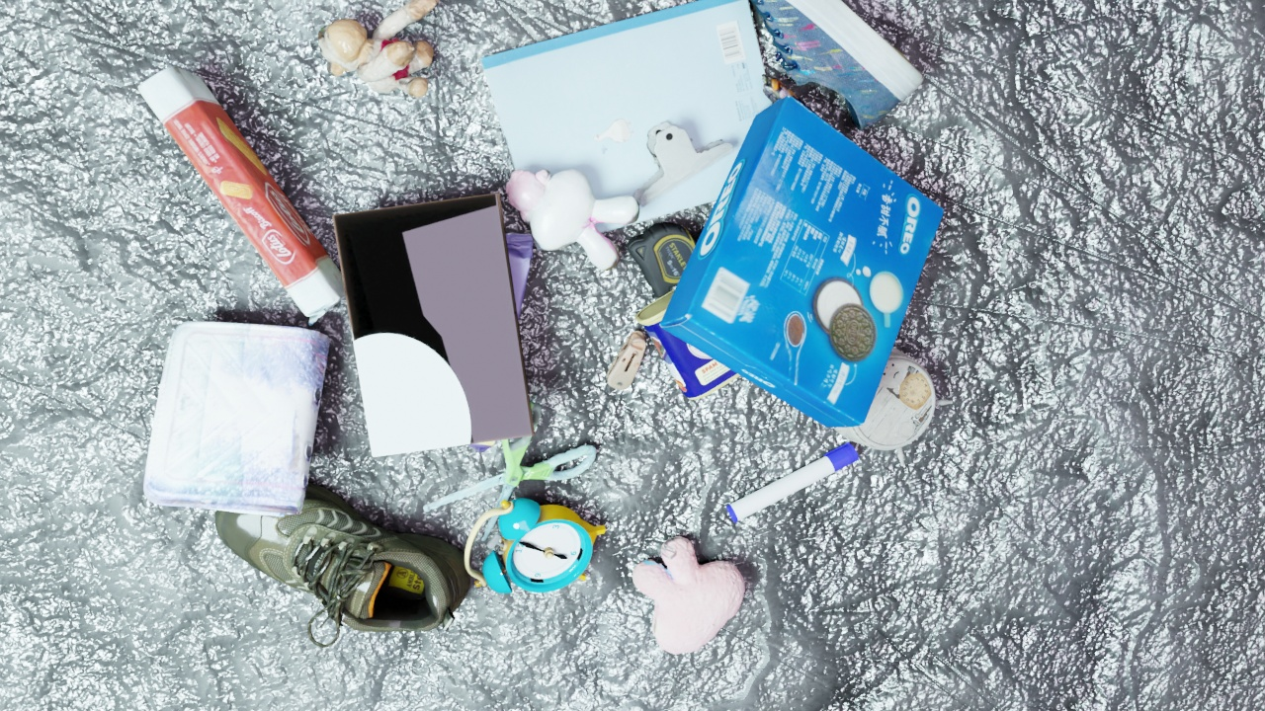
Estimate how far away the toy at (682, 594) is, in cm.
90.2
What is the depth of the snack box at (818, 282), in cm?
81.7
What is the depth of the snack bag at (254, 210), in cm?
76.0
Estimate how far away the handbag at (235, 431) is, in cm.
77.0
